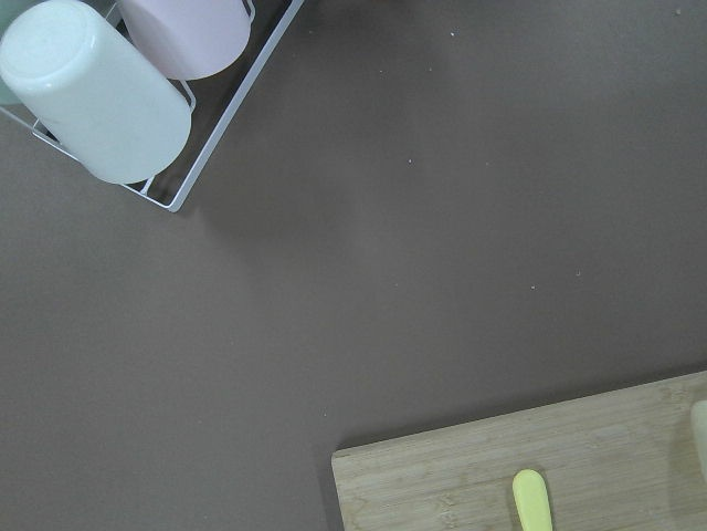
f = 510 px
What distance separates the surface at <695, 483> from the camera? Measure in cm. Round it. Use a full sentence.
By my estimate, the surface at <695, 483> is 35cm from the camera.

Work out how far the surface at <192, 439> is from the surface at <95, 470>. Measure in cm. Round it. Use a full sentence.
Measured in 3D, the distance from the surface at <192, 439> to the surface at <95, 470> is 8cm.

Compute the depth of the surface at <355, 312> in camera coordinates. Measure in cm. Round it. Use a full sentence.
The distance from the camera to the surface at <355, 312> is 39cm.

Quick one: depth of the surface at <650, 199>? Measure in cm. Round it. Use a full sentence.
The camera is separated from the surface at <650, 199> by 39cm.

Please give distance of the surface at <695, 483> from the surface at <24, 298>. Measure in cm. Round it. Use a full sentence.
A string stretched from the surface at <695, 483> to the surface at <24, 298> would measure 50cm.

distance camera the surface at <192, 439>
Measure in cm. Round it. Use a full sentence.
From the lens, the surface at <192, 439> is about 38cm away.

